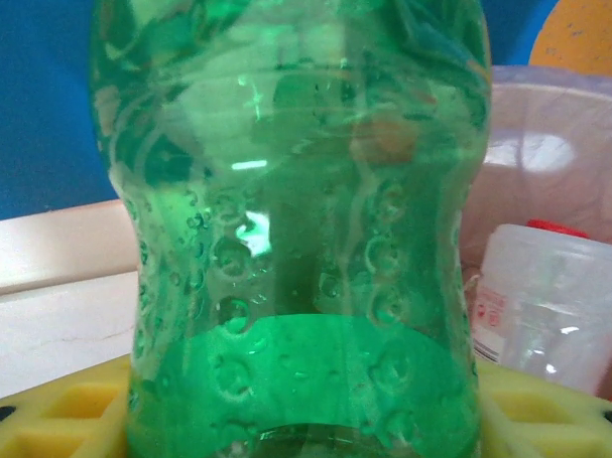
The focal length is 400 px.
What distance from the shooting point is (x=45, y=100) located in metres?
0.27

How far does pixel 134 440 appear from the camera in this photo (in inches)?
2.30

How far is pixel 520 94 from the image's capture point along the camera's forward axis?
18.2 centimetres

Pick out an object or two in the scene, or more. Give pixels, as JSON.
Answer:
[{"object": "green plastic bottle", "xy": [304, 215]}, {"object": "clear bottle", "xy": [546, 306]}]

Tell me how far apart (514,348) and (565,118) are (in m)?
0.11

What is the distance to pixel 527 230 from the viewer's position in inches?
6.12

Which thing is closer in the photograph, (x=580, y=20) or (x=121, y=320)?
(x=580, y=20)

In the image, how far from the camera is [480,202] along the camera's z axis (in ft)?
0.81

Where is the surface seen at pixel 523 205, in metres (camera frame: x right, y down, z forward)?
(0.129, -0.014, 0.235)

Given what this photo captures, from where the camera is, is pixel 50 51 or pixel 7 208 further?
pixel 7 208

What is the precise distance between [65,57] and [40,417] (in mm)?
256

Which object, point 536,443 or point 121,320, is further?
point 121,320

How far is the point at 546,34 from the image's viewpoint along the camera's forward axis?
11.34 inches

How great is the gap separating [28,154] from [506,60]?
1.257 feet

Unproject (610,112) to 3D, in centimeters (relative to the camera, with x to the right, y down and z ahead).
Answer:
(13.7, -5.2, 17.7)

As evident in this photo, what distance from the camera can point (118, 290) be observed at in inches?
18.76

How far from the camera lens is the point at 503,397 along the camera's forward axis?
70 millimetres

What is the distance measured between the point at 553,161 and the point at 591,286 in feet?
0.30
